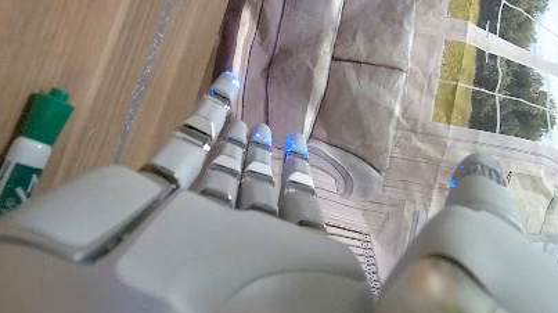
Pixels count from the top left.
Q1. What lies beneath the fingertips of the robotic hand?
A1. A creased, pale item with printed pictures on it lies beneath the fingertips.

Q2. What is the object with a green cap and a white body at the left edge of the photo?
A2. A marker

Q3. Who's farther from the camera here, point (49, 161) or point (137, 104)? Tell me briefly.
A3. I'd go with point (137, 104).

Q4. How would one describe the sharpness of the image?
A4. The image is somewhat soft and grainy, with limited fine detail.

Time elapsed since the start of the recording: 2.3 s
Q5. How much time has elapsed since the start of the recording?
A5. The elapsed time since the start of the recording is 2.3 s.

Q6. Please estimate how far point (49, 161) lies from the green marker at (21, 171). Measure in centimetres. Tell me briefly.
A6. Close to 4.5 cm.

Q7. Relative to the camera, is point (130, 68) nearer than the green marker at (21, 171)?
A7. no

